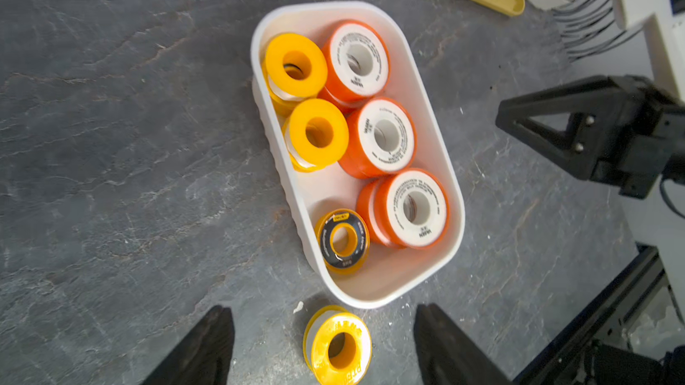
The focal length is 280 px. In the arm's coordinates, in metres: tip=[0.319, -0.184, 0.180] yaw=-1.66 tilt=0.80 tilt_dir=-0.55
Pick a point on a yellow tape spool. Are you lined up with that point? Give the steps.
Yellow tape spool: pixel (338, 345)
Where the gripper would land if it went straight down: (243, 263)
Gap right in the picture: about 0.091 m
Gap up in the picture: about -0.073 m
Picture right, in the arm's axes = (cos(yaw), sin(yaw)) = (cos(-1.66), sin(-1.66)) = (-0.089, -0.996)
Picture up, in the arm's axes = (-sin(yaw), cos(yaw)) = (0.996, -0.089)
Move = gap right * picture right + gap up * picture up = 0.091 * (-0.089, -0.996) + (-0.073) * (0.996, -0.089) = (-0.081, -0.084) m
Target = tip + move = (0.319, -0.184) + (-0.081, -0.084) = (0.238, -0.268) m
Distance to move = sqrt((-0.081)^2 + (-0.084)^2) = 0.117 m
Lined up (within 0.02 m)? 0.117 >= 0.02, so no
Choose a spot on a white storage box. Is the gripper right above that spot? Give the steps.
White storage box: pixel (318, 192)
Where the gripper would land if it went straight down: (243, 263)
Gap right in the picture: about 0.071 m
Gap up in the picture: about 0.061 m
Picture right, in the arm's axes = (cos(yaw), sin(yaw)) = (cos(-1.66), sin(-1.66)) = (-0.089, -0.996)
Picture up, in the arm's axes = (-sin(yaw), cos(yaw)) = (0.996, -0.089)
Move = gap right * picture right + gap up * picture up = 0.071 * (-0.089, -0.996) + 0.061 * (0.996, -0.089) = (0.054, -0.076) m
Target = tip + move = (0.319, -0.184) + (0.054, -0.076) = (0.373, -0.260) m
Distance to move = sqrt(0.054^2 + (-0.076)^2) = 0.093 m
Lined up (within 0.02 m)? 0.093 >= 0.02, so no
